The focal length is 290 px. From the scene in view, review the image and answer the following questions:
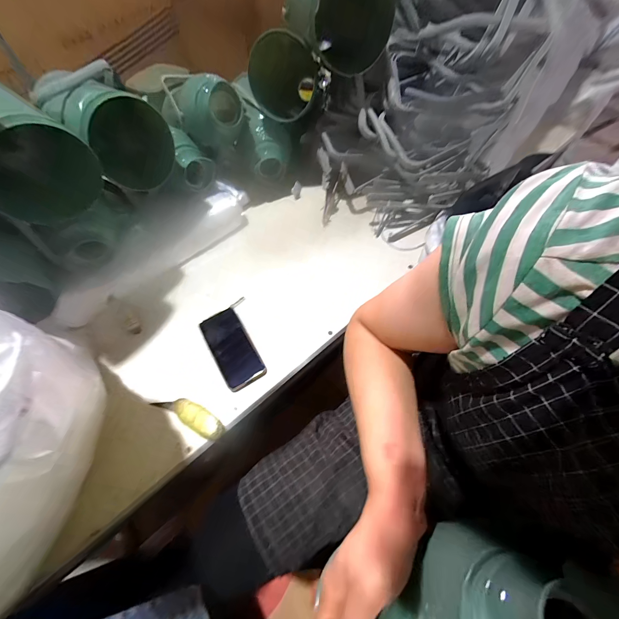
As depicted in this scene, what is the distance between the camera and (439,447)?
13.95 inches

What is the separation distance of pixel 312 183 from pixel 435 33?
15.26 inches

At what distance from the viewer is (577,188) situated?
6.55 inches

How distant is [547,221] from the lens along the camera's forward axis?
16.5 centimetres

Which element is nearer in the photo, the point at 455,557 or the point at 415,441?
the point at 455,557

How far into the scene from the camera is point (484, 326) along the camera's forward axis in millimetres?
198

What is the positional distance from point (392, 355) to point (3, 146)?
74.1 centimetres

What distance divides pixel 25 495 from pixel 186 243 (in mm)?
527

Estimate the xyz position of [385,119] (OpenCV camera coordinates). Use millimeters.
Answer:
(165, -411, 624)

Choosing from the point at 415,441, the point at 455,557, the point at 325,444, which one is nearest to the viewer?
the point at 455,557

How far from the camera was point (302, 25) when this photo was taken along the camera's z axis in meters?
0.668

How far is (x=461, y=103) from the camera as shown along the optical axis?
0.589 m

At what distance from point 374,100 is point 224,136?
0.345m

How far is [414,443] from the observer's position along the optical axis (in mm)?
289

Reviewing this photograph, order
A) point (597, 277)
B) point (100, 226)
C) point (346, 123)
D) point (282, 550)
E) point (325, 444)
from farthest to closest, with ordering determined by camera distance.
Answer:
point (346, 123), point (100, 226), point (325, 444), point (282, 550), point (597, 277)

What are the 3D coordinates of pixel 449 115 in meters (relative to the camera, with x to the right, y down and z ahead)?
(0.291, -0.403, 0.595)

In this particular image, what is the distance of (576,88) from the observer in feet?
2.651

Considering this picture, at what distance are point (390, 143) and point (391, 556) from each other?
0.673m

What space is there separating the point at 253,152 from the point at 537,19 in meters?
0.615

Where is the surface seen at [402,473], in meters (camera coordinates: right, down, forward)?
(0.085, 0.150, 0.262)

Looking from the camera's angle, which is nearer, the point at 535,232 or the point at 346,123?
the point at 535,232

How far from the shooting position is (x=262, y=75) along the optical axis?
791 millimetres

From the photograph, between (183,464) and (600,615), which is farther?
(183,464)
